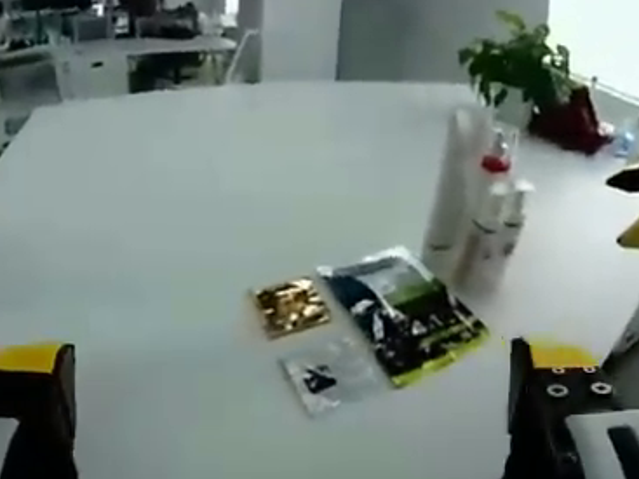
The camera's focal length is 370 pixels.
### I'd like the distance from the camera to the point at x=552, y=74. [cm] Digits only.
79.2

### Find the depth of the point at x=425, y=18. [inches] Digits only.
104.1

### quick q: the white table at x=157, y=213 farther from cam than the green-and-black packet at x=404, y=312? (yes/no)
Yes

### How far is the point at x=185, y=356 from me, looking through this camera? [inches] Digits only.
11.3

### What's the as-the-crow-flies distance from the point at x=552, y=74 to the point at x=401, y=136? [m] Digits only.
0.504

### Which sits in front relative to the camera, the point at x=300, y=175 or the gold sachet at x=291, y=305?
gold sachet at x=291, y=305

